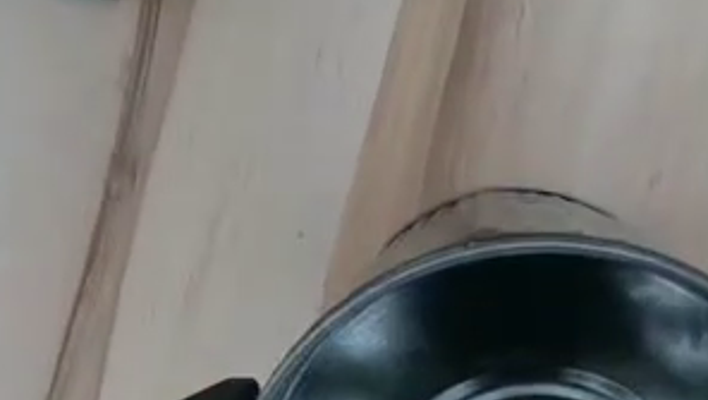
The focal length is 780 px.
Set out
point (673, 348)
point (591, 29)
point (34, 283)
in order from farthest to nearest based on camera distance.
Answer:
point (34, 283), point (591, 29), point (673, 348)

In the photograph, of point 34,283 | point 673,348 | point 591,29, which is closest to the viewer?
point 673,348

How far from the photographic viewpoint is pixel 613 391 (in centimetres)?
8.5

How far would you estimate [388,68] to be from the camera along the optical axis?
0.170 metres

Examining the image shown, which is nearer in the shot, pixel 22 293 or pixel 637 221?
pixel 637 221

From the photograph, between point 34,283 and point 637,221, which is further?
point 34,283

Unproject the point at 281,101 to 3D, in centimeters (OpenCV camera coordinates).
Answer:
(-1.5, -2.1, 17.4)

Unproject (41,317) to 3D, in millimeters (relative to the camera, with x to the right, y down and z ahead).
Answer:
(-70, 27, 185)

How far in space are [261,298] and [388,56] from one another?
0.197 ft

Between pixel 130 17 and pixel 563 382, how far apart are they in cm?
13.0

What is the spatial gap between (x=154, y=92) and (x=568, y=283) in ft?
0.388

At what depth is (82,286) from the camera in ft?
0.602

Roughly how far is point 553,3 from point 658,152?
0.039 metres

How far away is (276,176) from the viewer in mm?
175

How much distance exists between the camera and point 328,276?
0.175 metres

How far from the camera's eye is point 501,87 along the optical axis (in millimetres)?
167

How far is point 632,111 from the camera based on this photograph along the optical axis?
0.534ft

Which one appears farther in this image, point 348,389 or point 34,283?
point 34,283

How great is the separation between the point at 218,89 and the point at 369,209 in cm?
4.1

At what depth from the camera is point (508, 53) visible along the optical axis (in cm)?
16.6

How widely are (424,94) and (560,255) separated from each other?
0.089 metres

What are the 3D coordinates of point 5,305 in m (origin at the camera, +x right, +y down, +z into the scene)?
(-0.078, 0.024, 0.186)

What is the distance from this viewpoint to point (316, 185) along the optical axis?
17.4cm
